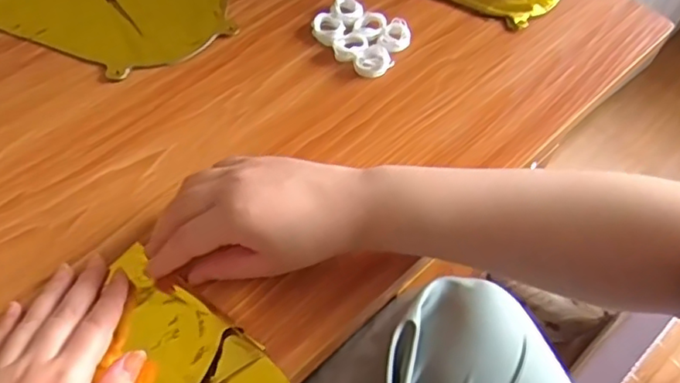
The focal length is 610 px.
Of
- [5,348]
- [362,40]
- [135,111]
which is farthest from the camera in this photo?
[362,40]

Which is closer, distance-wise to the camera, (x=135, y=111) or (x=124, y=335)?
(x=124, y=335)

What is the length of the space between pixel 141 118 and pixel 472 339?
34.6cm

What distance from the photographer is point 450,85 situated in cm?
53.7

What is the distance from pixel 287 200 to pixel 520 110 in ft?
0.820

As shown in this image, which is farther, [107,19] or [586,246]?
[107,19]

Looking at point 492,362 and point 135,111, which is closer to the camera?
point 135,111

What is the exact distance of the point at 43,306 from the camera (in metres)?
0.390

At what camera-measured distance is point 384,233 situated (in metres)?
0.387

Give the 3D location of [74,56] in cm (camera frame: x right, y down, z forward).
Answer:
(-22.6, -11.5, 52.1)

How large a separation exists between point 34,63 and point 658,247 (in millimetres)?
491

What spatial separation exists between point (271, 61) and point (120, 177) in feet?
0.536

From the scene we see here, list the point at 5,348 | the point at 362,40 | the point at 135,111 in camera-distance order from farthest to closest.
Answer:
the point at 362,40 > the point at 135,111 > the point at 5,348

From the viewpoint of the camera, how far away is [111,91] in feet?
1.655

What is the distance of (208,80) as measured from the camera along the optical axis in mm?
515

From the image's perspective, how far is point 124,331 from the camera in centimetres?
40.0

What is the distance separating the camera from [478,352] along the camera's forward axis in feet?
1.818

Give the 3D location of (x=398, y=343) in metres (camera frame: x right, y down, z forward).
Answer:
(0.053, 0.137, 0.551)

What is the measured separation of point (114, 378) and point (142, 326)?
1.89 inches

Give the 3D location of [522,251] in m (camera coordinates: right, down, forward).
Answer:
(0.119, 0.039, 0.398)

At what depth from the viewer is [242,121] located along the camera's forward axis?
0.497 metres

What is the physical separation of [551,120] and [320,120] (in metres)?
0.197

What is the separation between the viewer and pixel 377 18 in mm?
559
